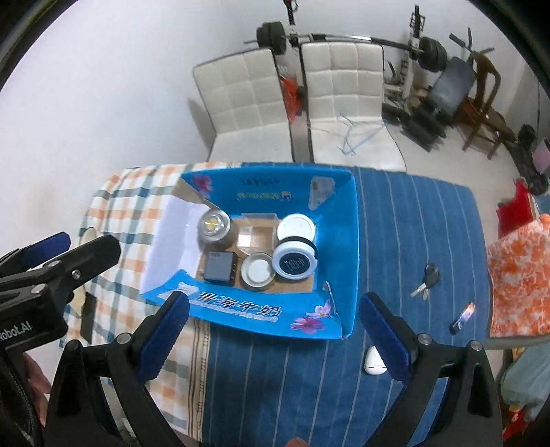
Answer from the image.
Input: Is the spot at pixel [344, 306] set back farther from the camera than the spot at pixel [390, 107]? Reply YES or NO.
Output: NO
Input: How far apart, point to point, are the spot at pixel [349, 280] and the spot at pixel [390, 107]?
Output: 178.0 cm
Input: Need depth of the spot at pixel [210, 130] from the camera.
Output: 123.1 cm
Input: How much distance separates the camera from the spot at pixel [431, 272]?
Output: 32.0 cm
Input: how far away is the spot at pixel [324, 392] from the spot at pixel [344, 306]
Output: 17.9 cm
